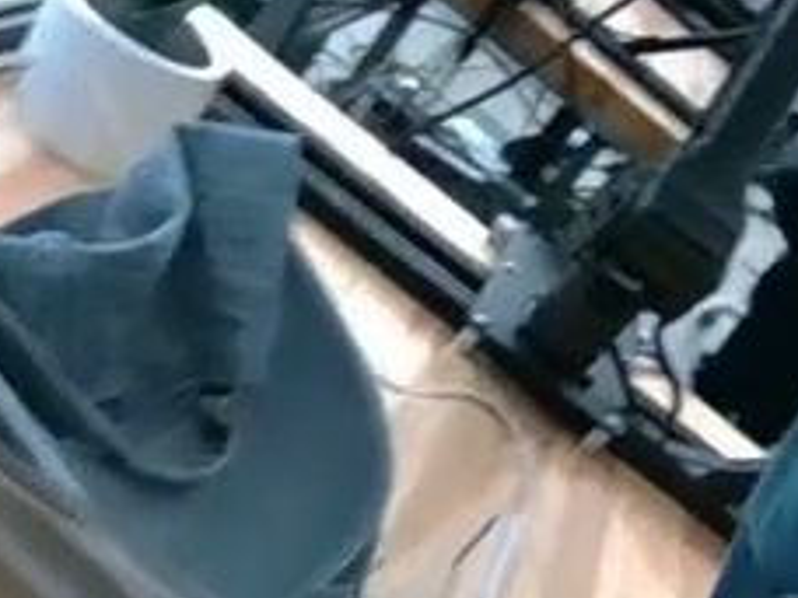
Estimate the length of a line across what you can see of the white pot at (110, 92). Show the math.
True size ~ 7.7 cm
Edges: (70, 163), (134, 39)
Apparent size = sqrt((134 - 70)**2 + (163 - 39)**2) = 140 px
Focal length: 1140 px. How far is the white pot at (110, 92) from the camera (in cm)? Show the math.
Depth = focal length * true size / apparent size = 1140 * 7.7 / 140 = 62.7 cm
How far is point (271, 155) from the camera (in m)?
0.431
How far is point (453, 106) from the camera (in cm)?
328.7
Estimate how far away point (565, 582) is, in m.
0.639
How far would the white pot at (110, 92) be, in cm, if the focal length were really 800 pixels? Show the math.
Depth = focal length * true size / apparent size = 800 * 7.7 / 140 = 44.0 cm
